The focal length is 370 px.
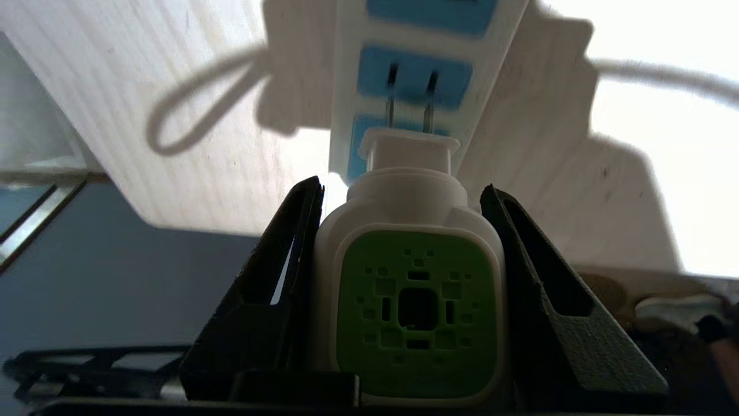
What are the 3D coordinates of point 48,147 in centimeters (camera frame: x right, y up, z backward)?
(-122.1, 22.8, -140.0)

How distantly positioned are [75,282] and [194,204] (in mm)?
1266

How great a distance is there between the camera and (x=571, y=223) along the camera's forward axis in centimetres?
20.3

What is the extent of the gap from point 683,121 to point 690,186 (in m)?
0.041

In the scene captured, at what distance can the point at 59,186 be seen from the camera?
1.419 metres

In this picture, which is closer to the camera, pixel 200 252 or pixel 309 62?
pixel 309 62

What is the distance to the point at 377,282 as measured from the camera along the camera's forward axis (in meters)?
0.079

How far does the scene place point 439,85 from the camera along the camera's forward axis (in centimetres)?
13.5

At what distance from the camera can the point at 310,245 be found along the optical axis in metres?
0.095

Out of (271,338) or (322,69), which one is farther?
(322,69)

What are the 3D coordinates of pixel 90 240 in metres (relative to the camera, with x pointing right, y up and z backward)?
(-0.968, -0.115, -1.273)

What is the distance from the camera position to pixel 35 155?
1.439 metres

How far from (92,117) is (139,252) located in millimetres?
1208

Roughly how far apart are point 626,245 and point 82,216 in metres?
1.641

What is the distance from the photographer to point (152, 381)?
1.403ft

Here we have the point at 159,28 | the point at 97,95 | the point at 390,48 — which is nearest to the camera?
the point at 390,48

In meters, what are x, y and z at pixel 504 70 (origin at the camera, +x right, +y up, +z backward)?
(0.053, 0.054, -0.148)

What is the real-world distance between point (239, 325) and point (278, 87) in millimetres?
118

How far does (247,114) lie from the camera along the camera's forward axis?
175 millimetres

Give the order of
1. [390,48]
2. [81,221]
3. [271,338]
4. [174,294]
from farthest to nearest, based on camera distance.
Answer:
[81,221]
[174,294]
[390,48]
[271,338]

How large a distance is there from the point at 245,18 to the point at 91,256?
141.9 cm

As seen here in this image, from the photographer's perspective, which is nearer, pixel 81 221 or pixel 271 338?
pixel 271 338

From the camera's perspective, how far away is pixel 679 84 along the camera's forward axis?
0.142 metres
